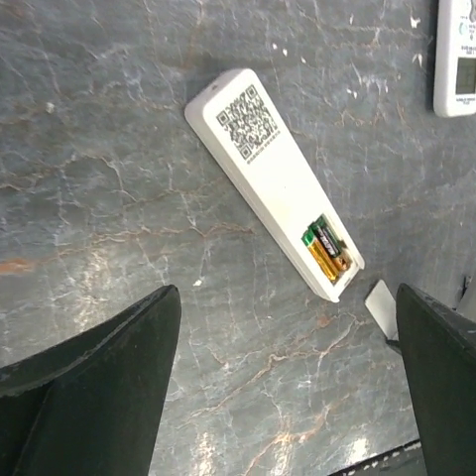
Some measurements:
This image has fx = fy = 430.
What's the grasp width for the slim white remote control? I'd say 3.8cm.
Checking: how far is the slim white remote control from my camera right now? Its depth is about 21.8cm.
